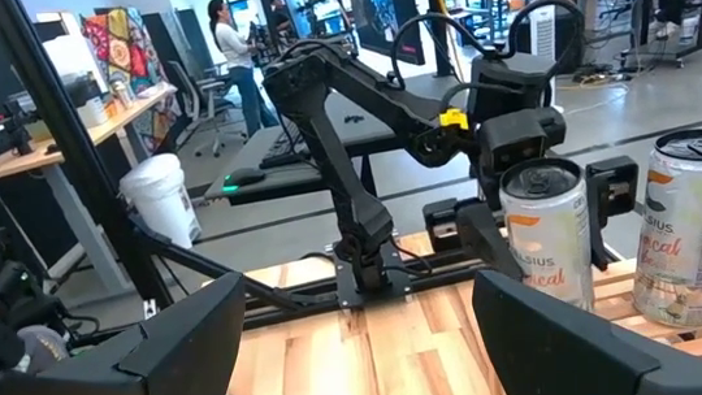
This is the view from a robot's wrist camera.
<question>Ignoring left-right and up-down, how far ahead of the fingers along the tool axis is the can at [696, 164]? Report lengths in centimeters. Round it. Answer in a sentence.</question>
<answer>For the fingertips to be even with the can at [696, 164], the arm must advance 19 cm.</answer>
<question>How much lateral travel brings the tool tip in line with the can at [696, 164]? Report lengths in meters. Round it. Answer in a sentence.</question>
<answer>Measured left/right from the fingertips, the can at [696, 164] sits 0.25 m to the right.</answer>
